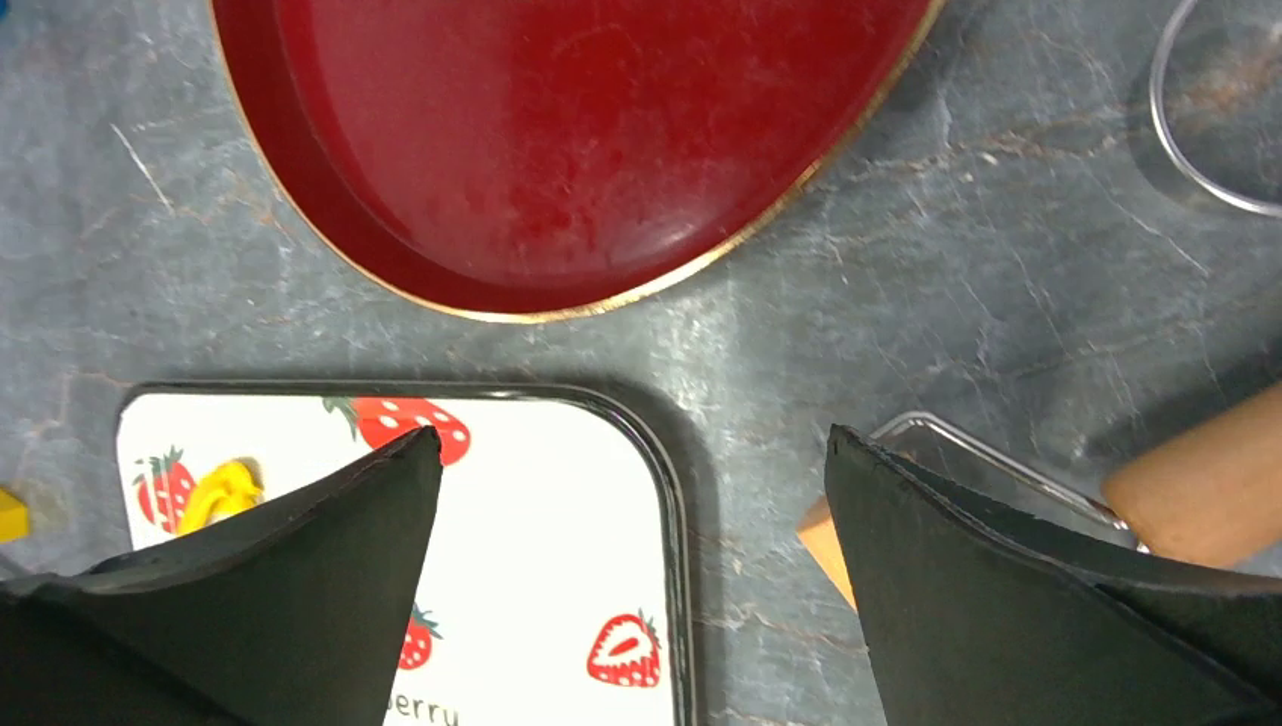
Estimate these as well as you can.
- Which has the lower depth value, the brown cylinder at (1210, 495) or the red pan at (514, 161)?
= brown cylinder
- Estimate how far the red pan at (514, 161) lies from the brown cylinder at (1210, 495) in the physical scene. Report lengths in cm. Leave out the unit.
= 22.8
